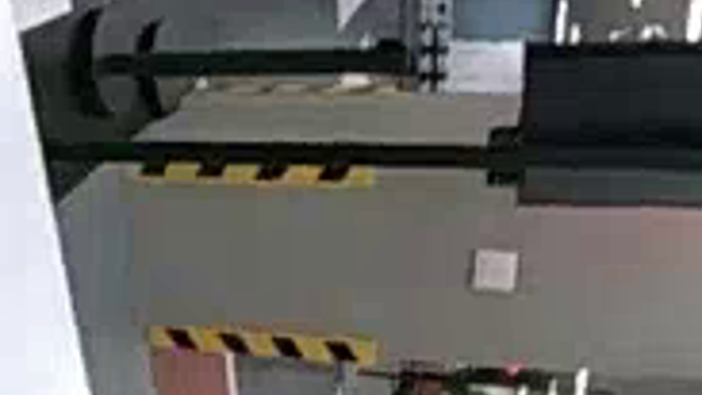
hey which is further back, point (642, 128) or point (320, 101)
That would be point (320, 101).

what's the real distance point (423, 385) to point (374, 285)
Around 24.0 ft, point to point.

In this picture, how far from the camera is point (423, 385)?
About 31.6 ft.

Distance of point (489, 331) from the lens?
8.6 ft from the camera.

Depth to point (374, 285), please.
Around 8.6 ft.

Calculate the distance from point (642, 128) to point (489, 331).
approx 3.7 ft

